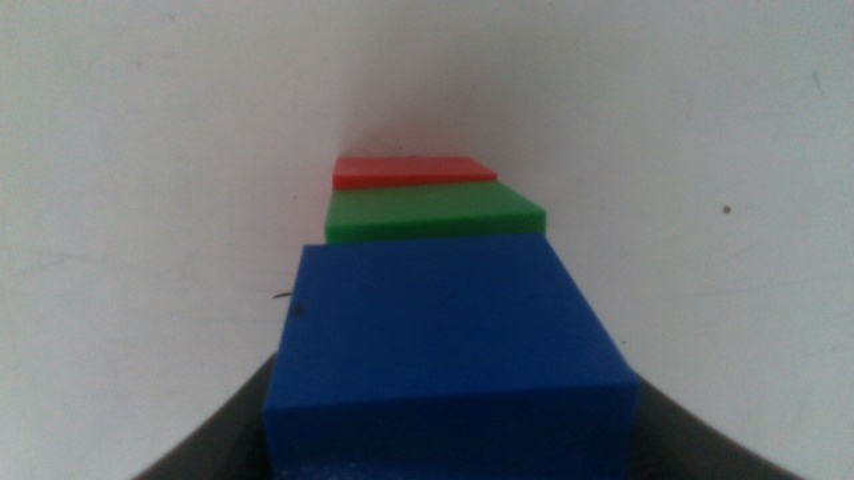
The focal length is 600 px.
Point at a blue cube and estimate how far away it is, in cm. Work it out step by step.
Position in the image: (455, 378)
Edge pixels: (278, 356), (621, 356)
Size in the image = 621 - 278 = 343 px
Actual size ≈ 5.9 cm
Distance from the camera = focal length × actual size / size in the image = 600 × 5.9 / 343 = 10.3 cm
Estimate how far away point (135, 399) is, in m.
0.23
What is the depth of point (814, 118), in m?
0.24
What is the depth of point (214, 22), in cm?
20.4
